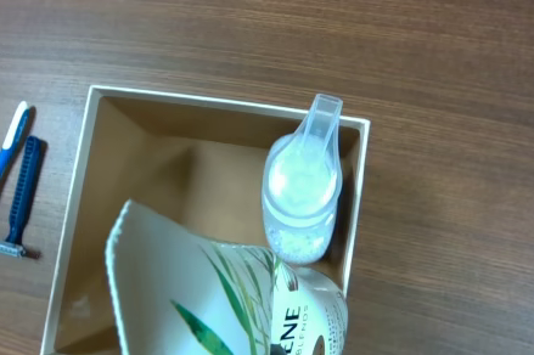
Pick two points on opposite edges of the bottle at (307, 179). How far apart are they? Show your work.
Physical size ~ 3.7 cm
Opposite edges: (263, 179), (341, 179)
Size in the image = 341 - 263 = 78 px
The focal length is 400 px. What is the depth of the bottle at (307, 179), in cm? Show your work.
Depth = focal length * physical size / size in the image = 400 * 3.7 / 78 = 19.0 cm
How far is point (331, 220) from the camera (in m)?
0.236
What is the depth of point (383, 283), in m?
0.330
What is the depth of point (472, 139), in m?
0.329
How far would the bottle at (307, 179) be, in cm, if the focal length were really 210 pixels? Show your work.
Depth = focal length * physical size / size in the image = 210 * 3.7 / 78 = 10.0 cm
